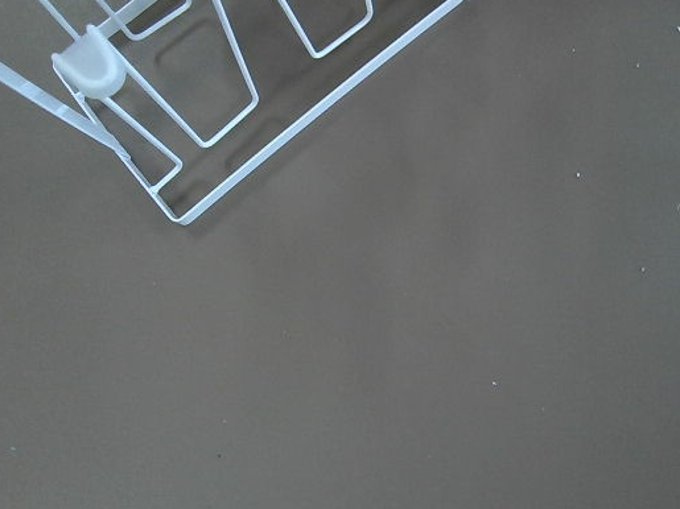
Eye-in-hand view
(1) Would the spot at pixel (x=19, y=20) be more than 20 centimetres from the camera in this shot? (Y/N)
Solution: Y.
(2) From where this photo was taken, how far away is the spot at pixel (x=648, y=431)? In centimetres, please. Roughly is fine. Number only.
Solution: 34
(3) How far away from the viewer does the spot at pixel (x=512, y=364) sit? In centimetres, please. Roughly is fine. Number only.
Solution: 35
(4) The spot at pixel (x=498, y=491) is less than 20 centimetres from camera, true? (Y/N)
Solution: N.
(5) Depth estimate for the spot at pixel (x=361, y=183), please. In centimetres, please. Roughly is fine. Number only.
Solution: 37
